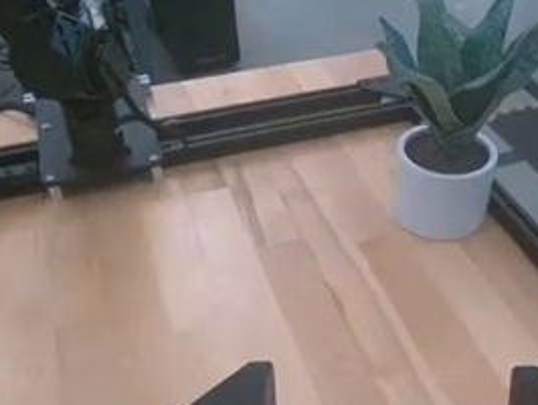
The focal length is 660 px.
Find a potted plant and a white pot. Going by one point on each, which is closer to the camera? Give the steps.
Potted plant: pixel (462, 71), depth ≈ 54.9 cm
White pot: pixel (439, 205), depth ≈ 62.2 cm
Comparison: 54.9 < 62.2
Answer: potted plant
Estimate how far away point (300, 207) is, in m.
0.688
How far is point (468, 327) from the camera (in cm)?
56.5
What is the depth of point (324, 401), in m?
0.509
